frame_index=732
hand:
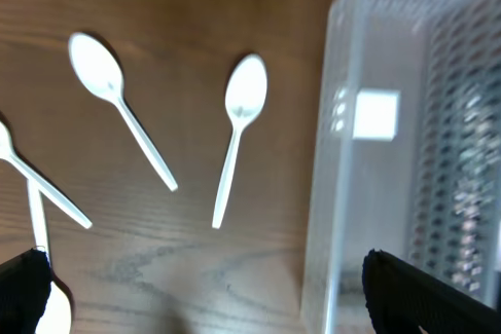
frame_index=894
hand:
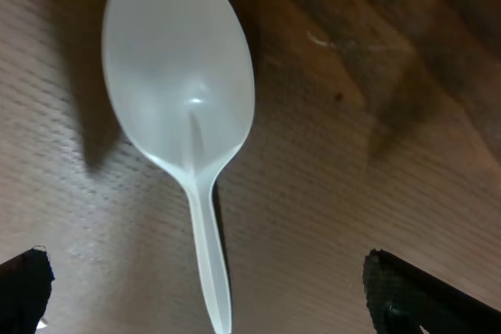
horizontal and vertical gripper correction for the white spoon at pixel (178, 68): 0.006 metres to the left, then 0.052 metres up
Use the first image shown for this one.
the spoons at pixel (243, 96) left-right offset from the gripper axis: 0.038 metres to the right
